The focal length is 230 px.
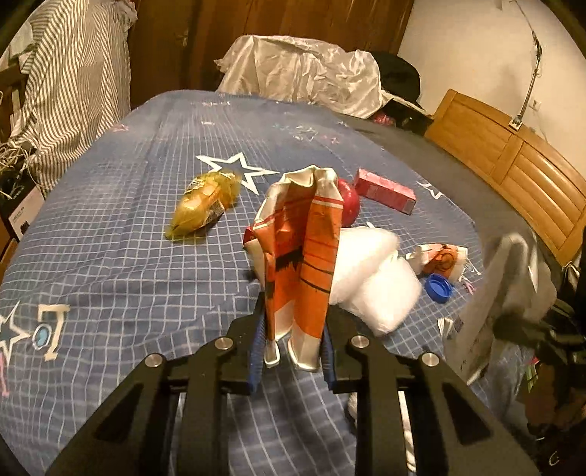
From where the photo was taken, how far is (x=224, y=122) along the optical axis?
1.848 ft

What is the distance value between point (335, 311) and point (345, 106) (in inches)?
63.14

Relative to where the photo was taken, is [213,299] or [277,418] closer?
[277,418]

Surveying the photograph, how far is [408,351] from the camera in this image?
188mm

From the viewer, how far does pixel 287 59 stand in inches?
45.28

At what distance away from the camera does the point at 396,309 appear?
0.573ft

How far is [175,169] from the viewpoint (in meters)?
0.330

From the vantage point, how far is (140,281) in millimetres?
171

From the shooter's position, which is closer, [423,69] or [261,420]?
[261,420]

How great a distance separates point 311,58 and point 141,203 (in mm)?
1469

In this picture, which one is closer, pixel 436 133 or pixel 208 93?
pixel 208 93

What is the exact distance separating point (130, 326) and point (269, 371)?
11.3cm

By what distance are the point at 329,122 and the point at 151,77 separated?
1947mm

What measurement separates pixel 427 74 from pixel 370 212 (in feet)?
6.521

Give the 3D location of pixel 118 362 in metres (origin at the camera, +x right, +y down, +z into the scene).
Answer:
(-0.124, 0.087, 0.112)

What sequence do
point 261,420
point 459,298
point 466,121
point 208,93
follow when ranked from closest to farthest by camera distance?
point 261,420
point 459,298
point 208,93
point 466,121

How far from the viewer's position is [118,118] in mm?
1064

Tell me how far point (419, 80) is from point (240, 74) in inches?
59.02

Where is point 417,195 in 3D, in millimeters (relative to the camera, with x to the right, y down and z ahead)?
(315, -109, 524)

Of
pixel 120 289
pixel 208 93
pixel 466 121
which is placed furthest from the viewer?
pixel 466 121

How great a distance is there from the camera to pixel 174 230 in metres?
0.221

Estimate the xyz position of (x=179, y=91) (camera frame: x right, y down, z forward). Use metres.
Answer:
(-0.528, -0.690, 0.838)

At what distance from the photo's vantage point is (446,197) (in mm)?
592
